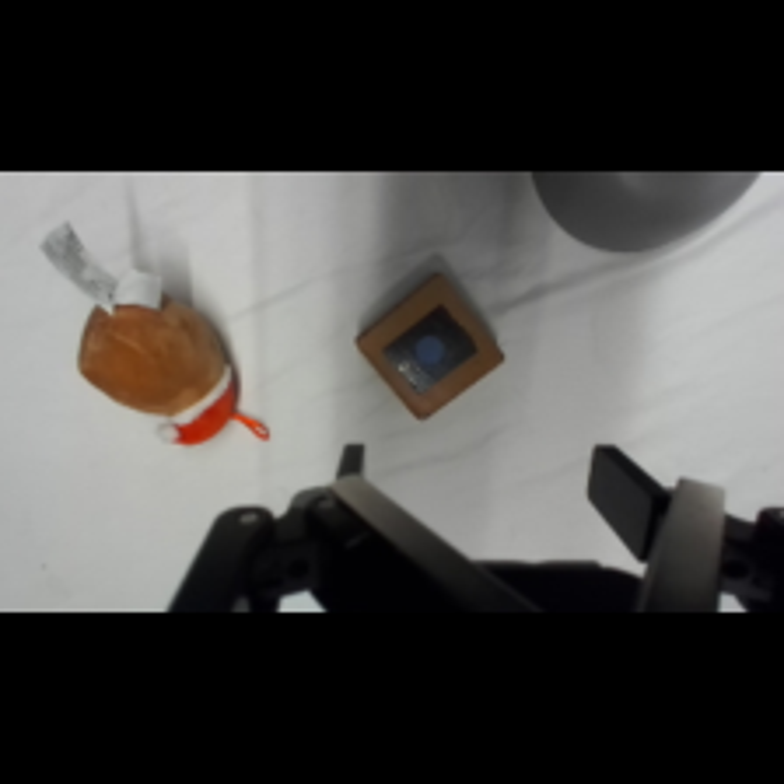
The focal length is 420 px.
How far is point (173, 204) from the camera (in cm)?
34.5
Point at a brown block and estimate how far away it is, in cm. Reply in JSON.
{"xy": [432, 348], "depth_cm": 33.9}
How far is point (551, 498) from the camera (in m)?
0.410
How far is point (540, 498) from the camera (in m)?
0.411
